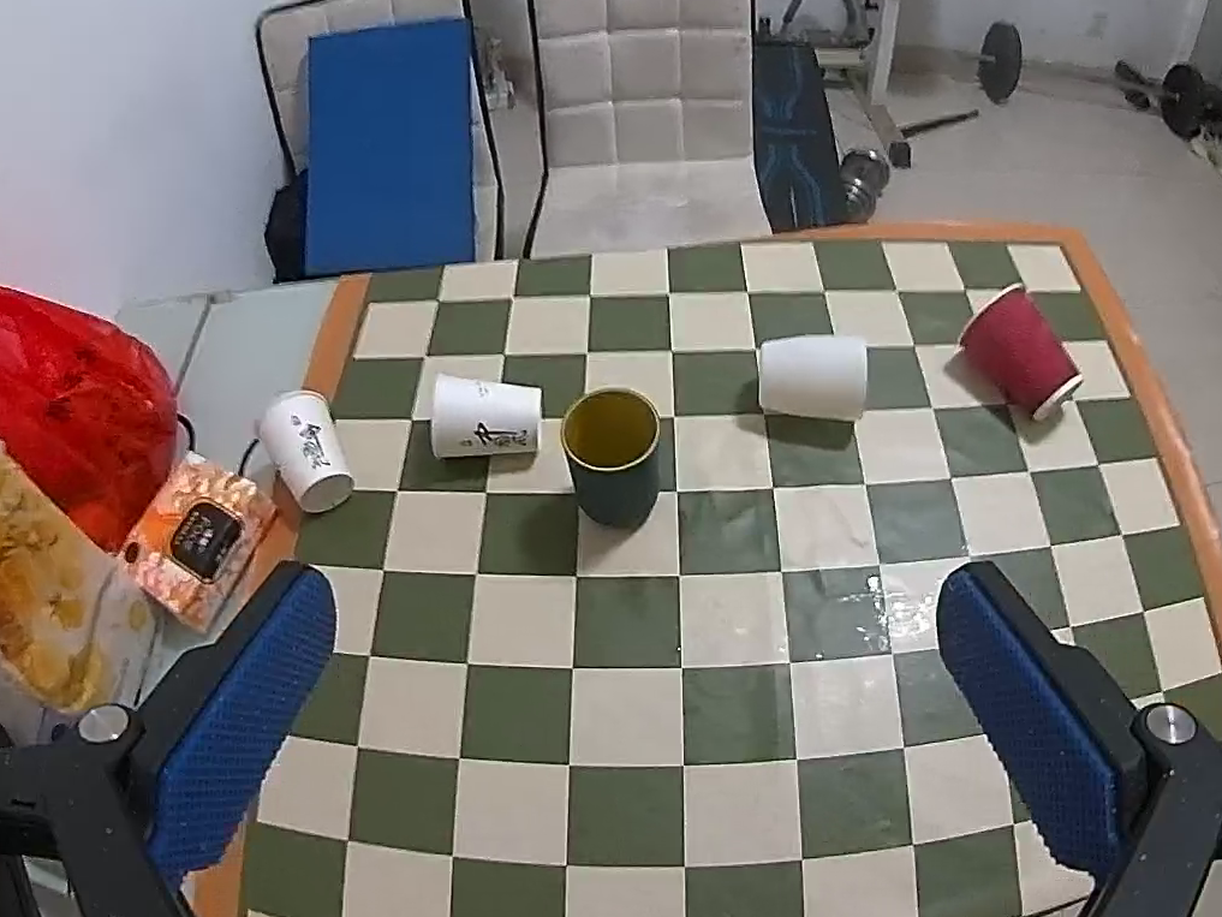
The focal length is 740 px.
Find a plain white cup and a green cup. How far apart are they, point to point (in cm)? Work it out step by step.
Plain white cup: pixel (817, 377), depth: about 58.5 cm
Green cup: pixel (611, 433), depth: about 53.9 cm
Gap across the image: about 17.0 cm
Depth gap = 58.5 - 53.9 = 4.6 cm
Straight-line distance = sqrt(gap across the image^2 + depth gap^2) = sqrt(17.0^2 + 4.6^2) = 17.6 cm
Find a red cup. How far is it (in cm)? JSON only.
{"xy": [1011, 340], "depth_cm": 59.0}
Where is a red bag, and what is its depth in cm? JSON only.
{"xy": [76, 399], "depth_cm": 50.6}
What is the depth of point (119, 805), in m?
0.05
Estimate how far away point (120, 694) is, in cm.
43.5
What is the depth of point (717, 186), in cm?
130.6
